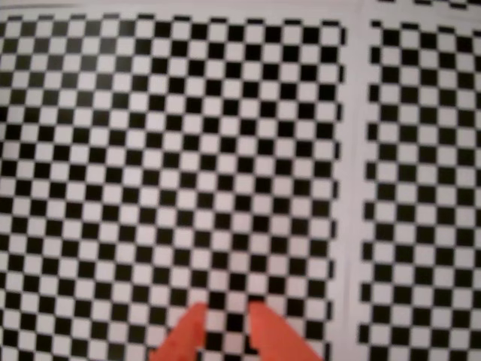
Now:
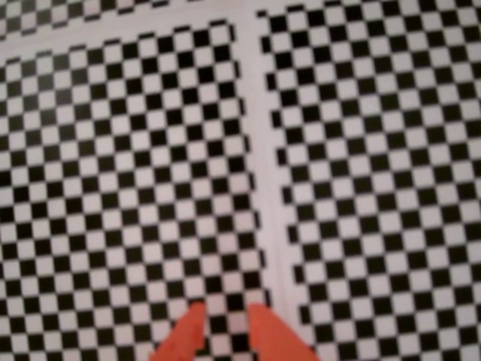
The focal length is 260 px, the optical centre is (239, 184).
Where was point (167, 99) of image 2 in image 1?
[264, 90]
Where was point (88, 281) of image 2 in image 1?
[148, 258]
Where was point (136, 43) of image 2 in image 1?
[244, 26]
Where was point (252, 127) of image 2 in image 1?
[346, 135]
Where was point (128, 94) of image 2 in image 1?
[226, 76]
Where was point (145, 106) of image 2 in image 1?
[241, 92]
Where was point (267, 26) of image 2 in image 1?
[380, 37]
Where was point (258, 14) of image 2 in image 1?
[373, 24]
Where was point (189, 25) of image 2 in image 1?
[302, 20]
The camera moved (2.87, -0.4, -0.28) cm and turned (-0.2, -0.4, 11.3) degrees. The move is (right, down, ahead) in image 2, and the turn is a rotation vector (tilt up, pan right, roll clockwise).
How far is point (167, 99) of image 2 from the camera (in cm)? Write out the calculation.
Same point in image 1: (264, 90)
Lens distortion: small
With the camera's turn undone = (264, 90) rotated by (0.2, 0.4, -11.3) degrees = (247, 86)
Shift in x = 247 - 167 = 80 px
Pixels from centre = 247 - 239 = 8 px
Depth = (focal length * move right - pixels from centre * move ahead) / shift = (260 * 2.87 - 8 * (-0.28)) / 80 = (746.2 - (-2.24)) / 80 = 748.44 / 80 = 9.4 cm
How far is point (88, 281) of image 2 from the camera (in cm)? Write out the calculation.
Same point in image 1: (148, 258)
Lens distortion: small
With the camera's turn undone = (148, 258) rotated by (0.2, 0.4, -11.3) degrees = (166, 273)
Shift in x = 166 - 88 = 78 px
Pixels from centre = 166 - 239 = -73 px
Depth = (focal length * move right - pixels from centre * move ahead) / shift = (260 * 2.87 - (-73) * (-0.28)) / 78 = (746.2 - 20.44) / 78 = 725.76 / 78 = 9.3 cm
